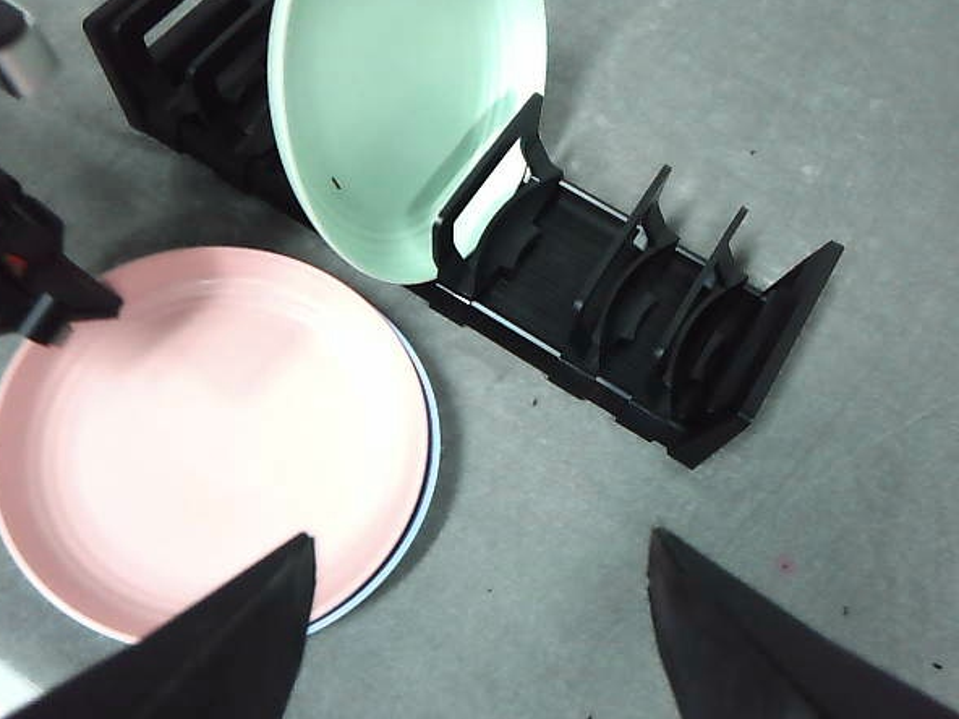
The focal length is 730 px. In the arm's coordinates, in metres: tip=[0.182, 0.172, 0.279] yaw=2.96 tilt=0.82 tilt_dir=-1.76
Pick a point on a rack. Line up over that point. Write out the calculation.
Rack: at (668, 340)
Going straight down, the gripper lands at: (466, 673)
Error right in the image ≈ 0.091 m
Error up in the image ≈ 0.142 m
Image right, in the arm's axes = (cos(yaw), sin(yaw)) = (cos(2.96), sin(2.96)) = (-0.984, 0.181)
Image up, in the arm's axes = (-sin(yaw), cos(yaw)) = (-0.181, -0.984)
Move = error right × image right + error up × image up = 0.091 × (-0.984, 0.181) + 0.142 × (-0.181, -0.984) = (-0.115, -0.123) m
New position = tip + move = (0.182, 0.172) + (-0.115, -0.123) = (0.067, 0.049) m
Length of the move = √((-0.115)² + (-0.123)²) = 0.168 m
Lined up to begin with (within 0.02 m)? 0.168 ≥ 0.02, so no
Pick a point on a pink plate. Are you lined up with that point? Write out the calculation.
Pink plate: at (247, 413)
Going straight down, the gripper lands at: (466, 673)
Error right in the image ≈ -0.121 m
Error up in the image ≈ 0.125 m
Image right, in the arm's axes = (cos(yaw), sin(yaw)) = (cos(2.96), sin(2.96)) = (-0.984, 0.181)
Image up, in the arm's axes = (-sin(yaw), cos(yaw)) = (-0.181, -0.984)
Move = error right × image right + error up × image up = -0.121 × (-0.984, 0.181) + 0.125 × (-0.181, -0.984) = (0.096, -0.145) m
New position = tip + move = (0.182, 0.172) + (0.096, -0.145) = (0.278, 0.027) m
Length of the move = √(0.096² + (-0.145)²) = 0.174 m
Lined up (within 0.02 m)? 0.174 ≥ 0.02, so no
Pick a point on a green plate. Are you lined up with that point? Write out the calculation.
Green plate: at (394, 86)
Going straight down, the gripper lands at: (466, 673)
Error right in the image ≈ -0.045 m
Error up in the image ≈ 0.271 m
Image right, in the arm's axes = (cos(yaw), sin(yaw)) = (cos(2.96), sin(2.96)) = (-0.984, 0.181)
Image up, in the arm's axes = (-sin(yaw), cos(yaw)) = (-0.181, -0.984)
Move = error right × image right + error up × image up = -0.045 × (-0.984, 0.181) + 0.271 × (-0.181, -0.984) = (-0.005, -0.275) m
New position = tip + move = (0.182, 0.172) + (-0.005, -0.275) = (0.177, -0.103) m
Length of the move = √((-0.005)² + (-0.275)²) = 0.275 m
Lined up (within 0.02 m)? 0.275 ≥ 0.02, so no
